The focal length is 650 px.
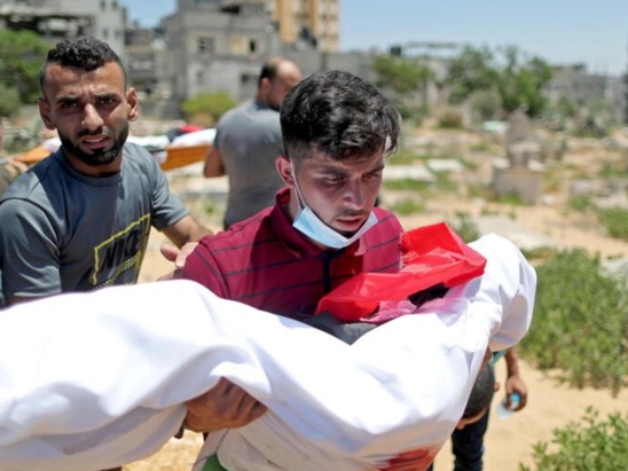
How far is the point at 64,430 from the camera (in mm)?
1065

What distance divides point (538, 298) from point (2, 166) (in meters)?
4.47

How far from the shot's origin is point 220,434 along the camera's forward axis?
1.54 meters

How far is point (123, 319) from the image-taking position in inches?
42.4

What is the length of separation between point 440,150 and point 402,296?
21157 mm

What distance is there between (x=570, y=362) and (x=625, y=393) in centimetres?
42

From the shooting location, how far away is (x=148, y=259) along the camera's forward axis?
25.1ft

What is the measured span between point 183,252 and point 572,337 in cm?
407

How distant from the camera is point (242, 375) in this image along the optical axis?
1140mm

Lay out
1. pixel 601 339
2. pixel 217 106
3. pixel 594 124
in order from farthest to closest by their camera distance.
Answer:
pixel 217 106 → pixel 594 124 → pixel 601 339

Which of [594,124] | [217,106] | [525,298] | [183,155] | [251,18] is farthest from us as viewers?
[251,18]

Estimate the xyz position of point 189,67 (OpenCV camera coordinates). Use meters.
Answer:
(-7.91, -10.74, 42.04)

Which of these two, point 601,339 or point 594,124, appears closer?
point 601,339

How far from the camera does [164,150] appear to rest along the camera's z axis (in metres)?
3.67

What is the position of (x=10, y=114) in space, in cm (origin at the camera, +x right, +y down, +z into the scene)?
(-1489, -597, 3272)

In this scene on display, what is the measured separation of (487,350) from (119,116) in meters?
1.32

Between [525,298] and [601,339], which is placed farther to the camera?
[601,339]

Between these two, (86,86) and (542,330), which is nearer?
(86,86)

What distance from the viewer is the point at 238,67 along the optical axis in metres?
42.4

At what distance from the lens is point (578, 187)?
14.4 metres

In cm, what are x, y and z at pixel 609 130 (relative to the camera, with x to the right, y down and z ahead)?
(1304, -466, 2847)

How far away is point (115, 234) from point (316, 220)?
947 millimetres

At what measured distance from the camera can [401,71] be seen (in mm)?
48404
